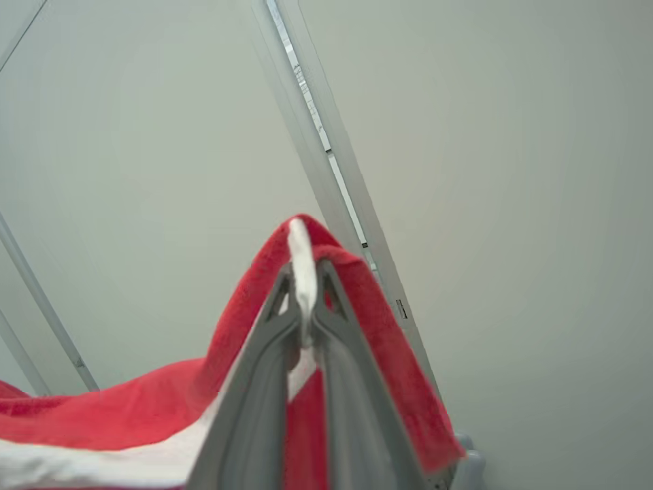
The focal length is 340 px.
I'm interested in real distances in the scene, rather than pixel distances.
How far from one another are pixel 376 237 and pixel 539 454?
0.420 meters

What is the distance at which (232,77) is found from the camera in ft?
1.739

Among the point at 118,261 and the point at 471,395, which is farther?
the point at 118,261

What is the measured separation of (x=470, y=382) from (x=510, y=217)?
26.7 cm

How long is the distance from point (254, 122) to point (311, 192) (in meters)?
0.148

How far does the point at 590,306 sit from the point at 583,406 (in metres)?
0.155

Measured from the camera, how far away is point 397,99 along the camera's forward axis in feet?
1.536

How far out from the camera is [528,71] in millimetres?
406

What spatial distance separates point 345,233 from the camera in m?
0.552

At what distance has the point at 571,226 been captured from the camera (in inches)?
17.01

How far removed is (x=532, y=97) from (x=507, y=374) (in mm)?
382

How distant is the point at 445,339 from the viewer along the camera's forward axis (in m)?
0.539

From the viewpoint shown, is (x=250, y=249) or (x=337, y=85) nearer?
(x=337, y=85)

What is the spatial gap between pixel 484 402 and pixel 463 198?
32.6 cm

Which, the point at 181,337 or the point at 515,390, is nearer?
the point at 515,390

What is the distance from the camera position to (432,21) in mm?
428

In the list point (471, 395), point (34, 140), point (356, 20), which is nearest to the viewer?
point (356, 20)

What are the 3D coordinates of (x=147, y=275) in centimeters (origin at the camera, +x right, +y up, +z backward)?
(-40.4, -7.1, -72.5)

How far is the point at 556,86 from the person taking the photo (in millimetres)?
400

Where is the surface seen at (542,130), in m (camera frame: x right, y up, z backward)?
(0.257, 0.136, -0.418)

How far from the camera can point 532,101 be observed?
413 millimetres

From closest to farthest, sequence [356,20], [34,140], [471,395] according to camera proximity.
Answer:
[356,20] → [471,395] → [34,140]

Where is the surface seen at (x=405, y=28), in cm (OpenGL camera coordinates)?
(10.3, 28.0, -44.0)
